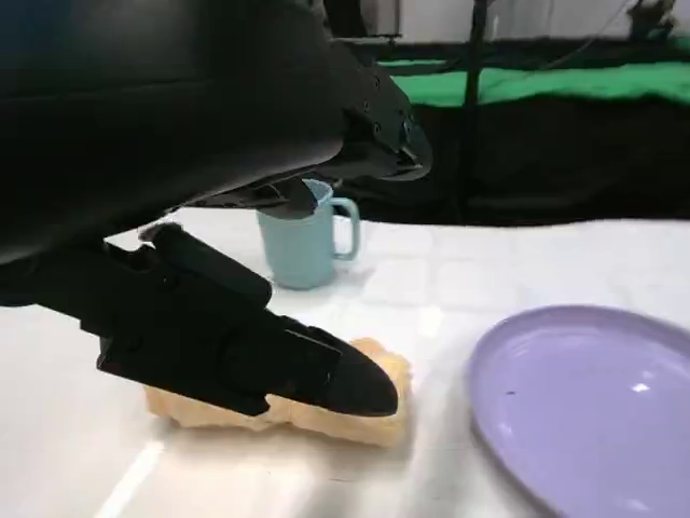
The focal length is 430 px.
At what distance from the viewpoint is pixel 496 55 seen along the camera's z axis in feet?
3.418

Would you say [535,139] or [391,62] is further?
[391,62]

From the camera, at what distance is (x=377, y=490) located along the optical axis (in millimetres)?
258

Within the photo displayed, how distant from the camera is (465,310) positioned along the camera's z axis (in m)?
0.405

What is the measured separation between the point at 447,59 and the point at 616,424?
107.7 cm

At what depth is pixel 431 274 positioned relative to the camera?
464 mm

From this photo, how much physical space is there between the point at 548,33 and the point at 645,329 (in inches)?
72.59

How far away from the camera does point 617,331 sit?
1.117 ft

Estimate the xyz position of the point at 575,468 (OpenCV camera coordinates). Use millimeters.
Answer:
(136, 127, 255)

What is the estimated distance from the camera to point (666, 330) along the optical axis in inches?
12.73

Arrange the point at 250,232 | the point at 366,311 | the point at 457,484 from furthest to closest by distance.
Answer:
the point at 250,232 > the point at 366,311 > the point at 457,484

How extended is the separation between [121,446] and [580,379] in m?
0.338

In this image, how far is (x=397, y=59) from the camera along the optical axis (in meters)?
1.159

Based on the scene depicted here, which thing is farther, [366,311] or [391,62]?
[391,62]

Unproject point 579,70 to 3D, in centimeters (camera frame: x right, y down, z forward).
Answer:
(47.8, -39.8, 87.7)

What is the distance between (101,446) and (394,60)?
112.9 centimetres

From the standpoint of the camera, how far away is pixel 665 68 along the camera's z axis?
0.848 m

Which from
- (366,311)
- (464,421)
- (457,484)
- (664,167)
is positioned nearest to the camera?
(457,484)

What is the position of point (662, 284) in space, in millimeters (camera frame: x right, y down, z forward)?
(310, 24, 417)

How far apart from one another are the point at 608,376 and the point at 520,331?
69 millimetres

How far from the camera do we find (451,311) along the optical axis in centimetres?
40.5

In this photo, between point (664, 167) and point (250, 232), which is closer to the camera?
point (250, 232)
